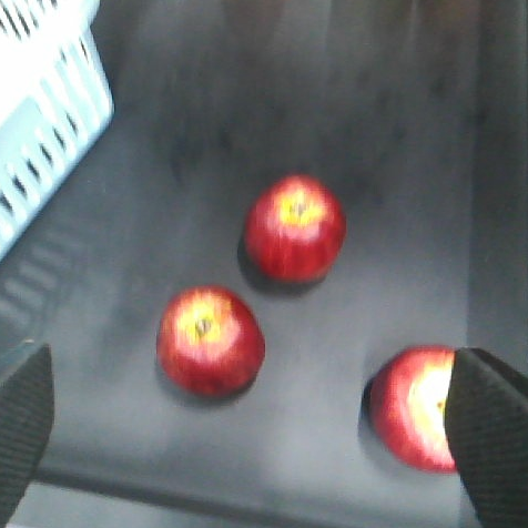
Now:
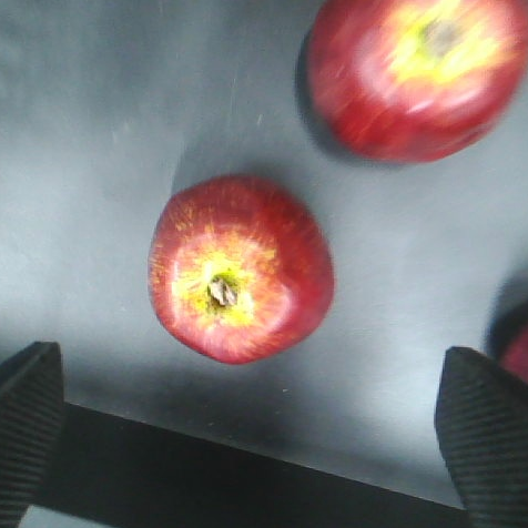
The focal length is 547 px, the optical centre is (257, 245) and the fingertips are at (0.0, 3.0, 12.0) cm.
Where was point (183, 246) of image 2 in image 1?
[184, 302]
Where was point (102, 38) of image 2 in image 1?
[130, 237]
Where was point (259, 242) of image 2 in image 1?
[222, 302]
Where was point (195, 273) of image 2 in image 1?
[189, 315]
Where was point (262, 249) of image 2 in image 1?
[224, 305]
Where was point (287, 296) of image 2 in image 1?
[238, 327]
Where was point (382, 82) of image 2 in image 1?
[276, 225]
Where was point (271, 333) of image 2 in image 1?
[229, 348]
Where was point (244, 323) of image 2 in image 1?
[215, 340]
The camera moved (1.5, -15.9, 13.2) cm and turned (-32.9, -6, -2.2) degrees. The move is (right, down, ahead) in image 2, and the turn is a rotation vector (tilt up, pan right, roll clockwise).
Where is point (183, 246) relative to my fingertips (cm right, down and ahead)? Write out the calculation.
Match in image 1: (184, 302)
Lens distortion: small
With the camera's turn undone = (184, 302) rotated by (32.9, 6, 2.2) degrees = (243, -35)
Disparity in y = -35 - 246 = -281 px
Pixels from centre = -35 - 245 = -280 px
Depth = (focal length * move down - pixels from centre * move ahead) / disparity = (547 * (-15.9) - (-280) * 13.2) / (-281) = (-8697.3 - (-3696)) / (-281) = -5001.3 / (-281) = 17.8 cm
Right of the camera = (x - centre x) * depth / focal length = (183 - 257) * 17.8 / 547 = -2.4 cm
Down from the camera = (y - centre y) * depth / focal length = (246 - 245) * 17.8 / 547 = 0.0 cm
Offset = (right, down, depth) - fingertips = (-2.4, 0.0, 17.8) - (0.0, 3.0, 12.0) = (-2.4, -3.0, 5.8) cm
If I closed now, would that point be between the fingertips? no
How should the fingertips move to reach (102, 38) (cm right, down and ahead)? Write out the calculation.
Match in image 1: (130, 237)
Lens distortion: small
With the camera's turn undone = (130, 237) rotated by (32.9, 6, 2.2) degrees = (179, -122)
Disparity in y = -122 - 38 = -160 px
Pixels from centre = -122 - 245 = -367 px
Depth = (focal length * move down - pixels from centre * move ahead) / disparity = (547 * (-15.9) - (-367) * 13.2) / (-160) = (-8697.3 - (-4844.4)) / (-160) = -3852.9 / (-160) = 24.1 cm
Right of the camera = (x - centre x) * depth / focal length = (102 - 257) * 24.1 / 547 = -6.8 cm
Down from the camera = (y - centre y) * depth / focal length = (38 - 245) * 24.1 / 547 = -9.1 cm
Offset = (right, down, depth) - fingertips = (-6.8, -9.1, 24.1) - (0.0, 3.0, 12.0) = (-6.8, -12.1, 12.1) cm
If I closed now, would that point be between the fingertips? no
